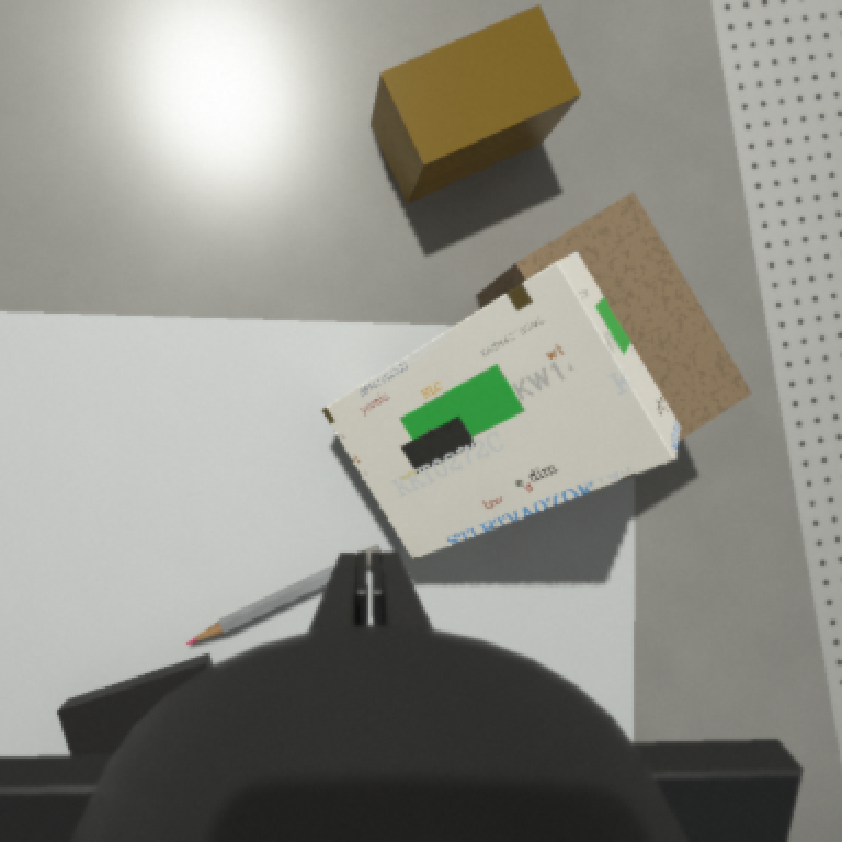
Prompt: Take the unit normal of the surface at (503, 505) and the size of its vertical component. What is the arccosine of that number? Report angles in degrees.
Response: 39 deg.

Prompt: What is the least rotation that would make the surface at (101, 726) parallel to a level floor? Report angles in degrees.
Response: 0 deg.

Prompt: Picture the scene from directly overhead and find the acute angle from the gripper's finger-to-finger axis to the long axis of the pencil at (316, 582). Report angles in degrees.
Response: 23 deg.

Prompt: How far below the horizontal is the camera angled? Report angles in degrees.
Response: 80 deg.

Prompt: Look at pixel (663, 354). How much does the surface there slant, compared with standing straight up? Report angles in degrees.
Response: 90 deg.

